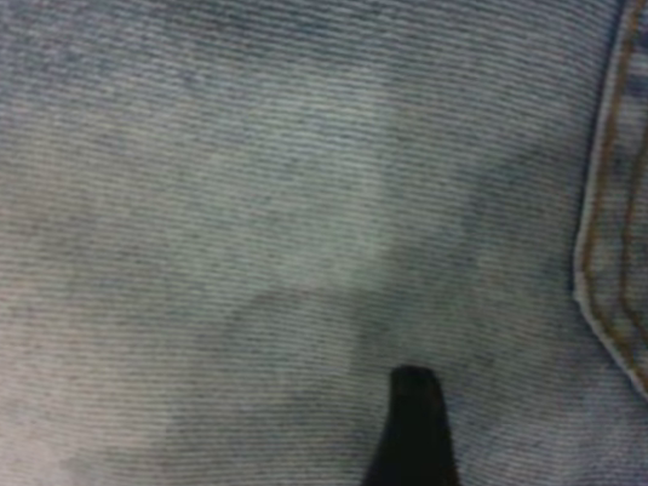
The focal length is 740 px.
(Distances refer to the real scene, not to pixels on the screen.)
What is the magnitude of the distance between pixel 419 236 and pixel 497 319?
0.066 feet

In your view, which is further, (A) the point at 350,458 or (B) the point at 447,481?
(A) the point at 350,458

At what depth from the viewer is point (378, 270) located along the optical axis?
12.0 centimetres

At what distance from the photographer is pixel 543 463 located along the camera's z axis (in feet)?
0.422

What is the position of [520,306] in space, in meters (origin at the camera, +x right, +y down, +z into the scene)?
(0.033, 0.011, 0.124)

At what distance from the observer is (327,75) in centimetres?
11.3

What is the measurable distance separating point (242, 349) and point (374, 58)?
5.1 centimetres

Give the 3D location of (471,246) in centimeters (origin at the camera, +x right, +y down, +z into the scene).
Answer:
(2.4, 0.1, 12.1)

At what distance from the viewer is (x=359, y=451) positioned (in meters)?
0.126

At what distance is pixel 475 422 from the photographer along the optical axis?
0.418 ft

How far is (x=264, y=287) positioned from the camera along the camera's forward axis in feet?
0.394

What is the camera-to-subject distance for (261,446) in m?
0.124

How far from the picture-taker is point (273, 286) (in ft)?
0.394

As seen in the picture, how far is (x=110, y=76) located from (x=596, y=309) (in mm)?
86

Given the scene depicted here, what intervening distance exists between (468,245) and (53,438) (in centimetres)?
7.5

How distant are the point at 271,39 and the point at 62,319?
0.055 meters

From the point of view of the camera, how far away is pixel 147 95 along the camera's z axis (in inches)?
4.45

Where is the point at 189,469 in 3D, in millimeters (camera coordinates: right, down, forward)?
(-23, 38, 124)

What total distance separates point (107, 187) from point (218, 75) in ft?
0.080
